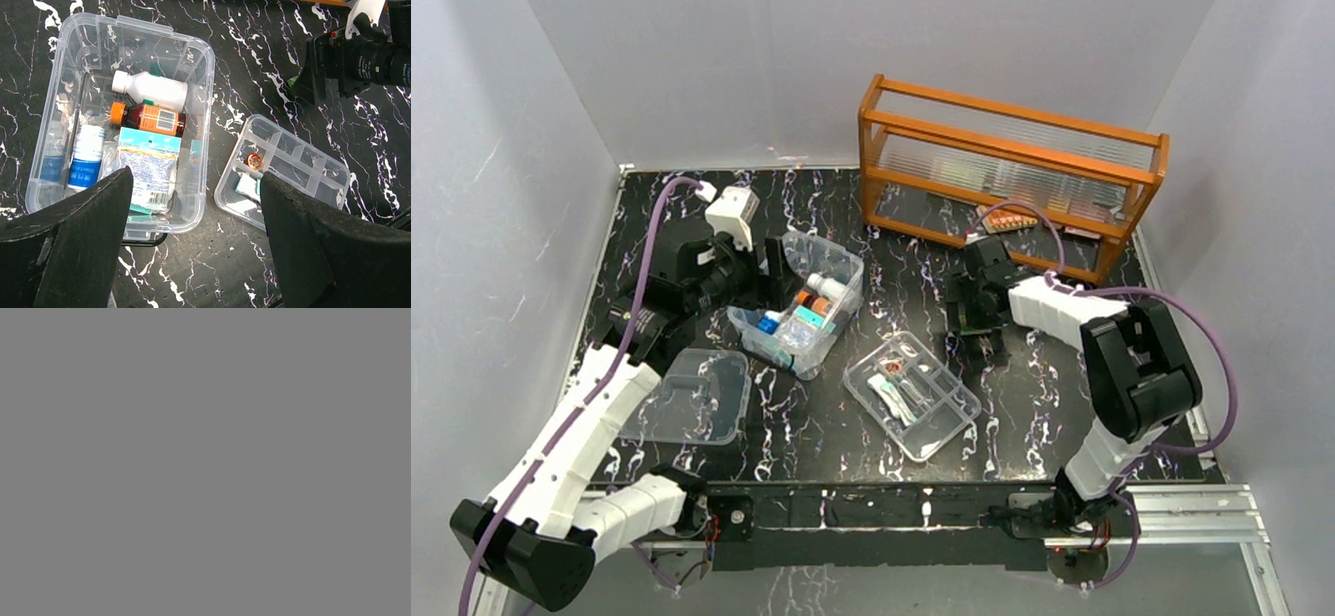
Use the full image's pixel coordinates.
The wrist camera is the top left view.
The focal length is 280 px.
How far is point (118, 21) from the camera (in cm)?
29.8
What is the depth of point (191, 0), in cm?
46.7
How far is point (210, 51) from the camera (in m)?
0.319
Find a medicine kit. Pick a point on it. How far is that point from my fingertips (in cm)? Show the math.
Where the fingertips would meet: at (194, 176), depth ≈ 14.9 cm
Medicine kit: at (135, 27), depth ≈ 30.5 cm
Ahead = object depth - fingertip depth = 30.5 - 14.9 = 15.6 cm
Right of the fingertips ≈ -6.6 cm
Down from the fingertips ≈ -14.4 cm
Straight-line distance = √(ahead² + right² + down²) = √(15.6² + (-6.6)² + (-14.4)²) = 22.2 cm
